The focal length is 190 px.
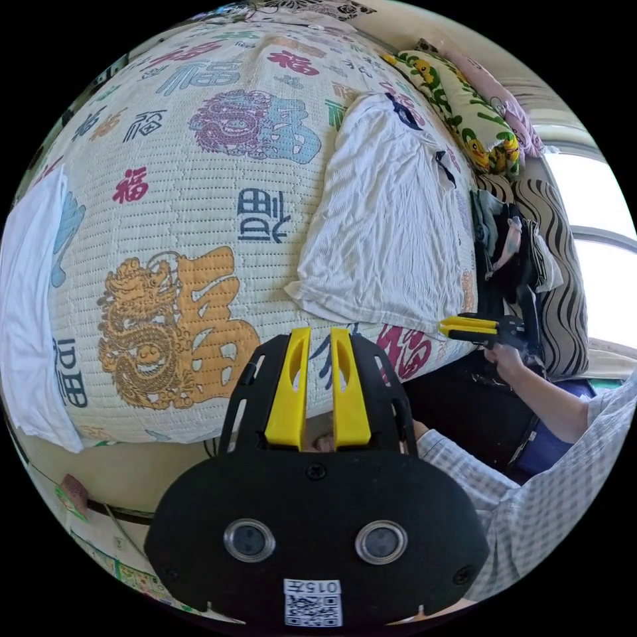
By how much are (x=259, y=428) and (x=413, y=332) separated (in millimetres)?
296

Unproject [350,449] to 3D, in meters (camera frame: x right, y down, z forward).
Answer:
(0.011, 0.046, 0.059)

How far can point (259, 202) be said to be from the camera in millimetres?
159

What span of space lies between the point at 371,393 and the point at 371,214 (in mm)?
235

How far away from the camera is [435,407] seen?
0.539 meters

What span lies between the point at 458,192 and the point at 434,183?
0.186 meters

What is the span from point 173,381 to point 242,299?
0.105 m

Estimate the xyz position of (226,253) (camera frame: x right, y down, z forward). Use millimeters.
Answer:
(-88, -66, 154)

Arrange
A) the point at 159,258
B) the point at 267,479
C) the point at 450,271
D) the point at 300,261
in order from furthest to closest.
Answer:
the point at 450,271 → the point at 300,261 → the point at 159,258 → the point at 267,479

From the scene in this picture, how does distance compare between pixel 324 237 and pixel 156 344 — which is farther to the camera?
pixel 324 237

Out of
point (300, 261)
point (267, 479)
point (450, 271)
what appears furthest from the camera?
point (450, 271)

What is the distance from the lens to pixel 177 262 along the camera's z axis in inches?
5.28

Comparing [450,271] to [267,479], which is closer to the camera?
[267,479]

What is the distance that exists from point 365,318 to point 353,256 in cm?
8.1

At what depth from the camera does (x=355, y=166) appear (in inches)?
7.67

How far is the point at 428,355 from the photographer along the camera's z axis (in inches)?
12.89

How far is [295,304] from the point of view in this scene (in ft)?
0.646

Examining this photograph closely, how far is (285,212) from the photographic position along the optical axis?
6.83 inches

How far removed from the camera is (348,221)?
20.7 cm

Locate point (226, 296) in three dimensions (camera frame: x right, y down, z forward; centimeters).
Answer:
(-8.7, -2.6, 16.0)

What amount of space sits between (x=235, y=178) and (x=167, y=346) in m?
0.177

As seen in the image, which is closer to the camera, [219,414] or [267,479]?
[267,479]

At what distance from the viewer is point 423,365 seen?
1.080 feet
